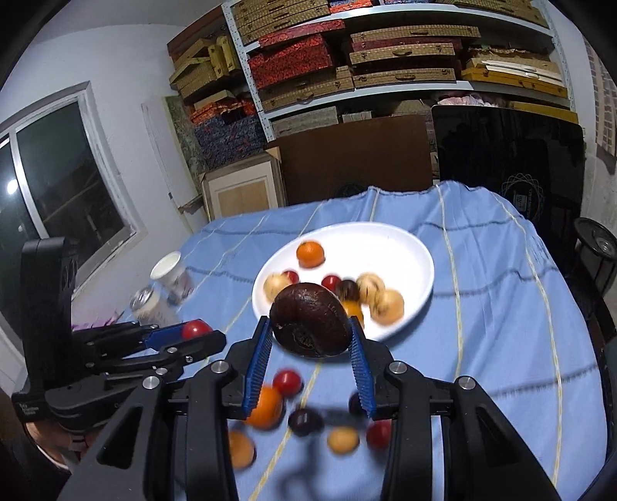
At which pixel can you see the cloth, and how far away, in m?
(482, 308), 0.229 m

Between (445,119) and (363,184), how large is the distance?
0.574 m

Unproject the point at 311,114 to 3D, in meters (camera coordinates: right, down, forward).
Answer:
(0.007, -0.818, 1.132)

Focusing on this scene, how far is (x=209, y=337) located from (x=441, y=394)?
155 millimetres

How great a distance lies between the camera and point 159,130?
1.153 metres

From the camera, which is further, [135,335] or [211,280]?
[211,280]

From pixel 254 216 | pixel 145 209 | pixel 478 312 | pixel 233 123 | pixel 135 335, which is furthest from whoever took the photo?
pixel 233 123

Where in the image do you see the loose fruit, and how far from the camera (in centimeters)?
(266, 409), 18.7 centimeters

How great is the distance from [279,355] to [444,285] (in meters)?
0.238

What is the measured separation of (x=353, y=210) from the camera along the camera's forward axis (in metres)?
0.529

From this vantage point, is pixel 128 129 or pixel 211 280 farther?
pixel 128 129

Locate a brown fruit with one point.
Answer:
(309, 322)

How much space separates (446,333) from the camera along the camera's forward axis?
233 millimetres

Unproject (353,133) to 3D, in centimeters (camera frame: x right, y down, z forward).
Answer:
(22.2, -66.7, 109.0)

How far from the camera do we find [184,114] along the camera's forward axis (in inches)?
51.14

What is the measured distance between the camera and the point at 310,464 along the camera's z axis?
6.36 inches

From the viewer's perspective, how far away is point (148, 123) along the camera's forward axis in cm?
106.9

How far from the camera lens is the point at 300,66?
864 mm

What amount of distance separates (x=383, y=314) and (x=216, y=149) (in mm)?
1666

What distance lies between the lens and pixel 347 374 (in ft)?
0.770
